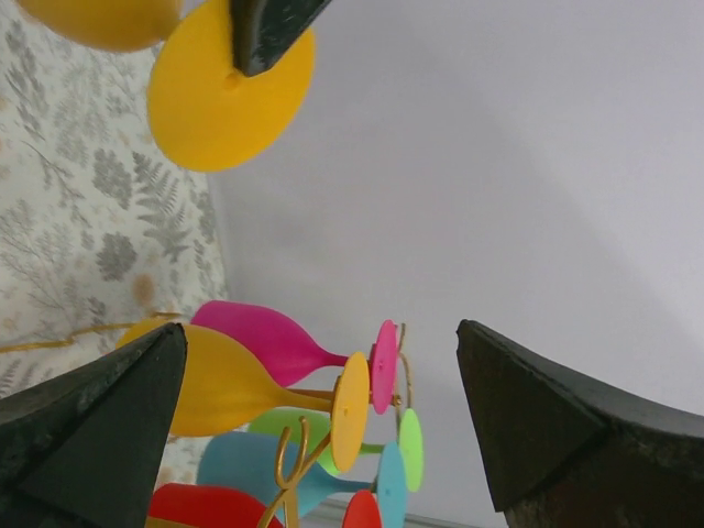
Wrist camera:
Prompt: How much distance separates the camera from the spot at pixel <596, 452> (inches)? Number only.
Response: 2.9

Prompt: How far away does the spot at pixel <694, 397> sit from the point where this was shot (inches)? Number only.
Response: 24.9

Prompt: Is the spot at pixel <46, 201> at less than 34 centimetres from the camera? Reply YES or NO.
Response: NO.

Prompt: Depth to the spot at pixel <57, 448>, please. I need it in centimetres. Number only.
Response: 7.4

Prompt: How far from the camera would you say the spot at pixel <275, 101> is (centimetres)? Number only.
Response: 19.6

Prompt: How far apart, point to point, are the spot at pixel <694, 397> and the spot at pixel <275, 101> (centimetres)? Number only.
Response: 68.5

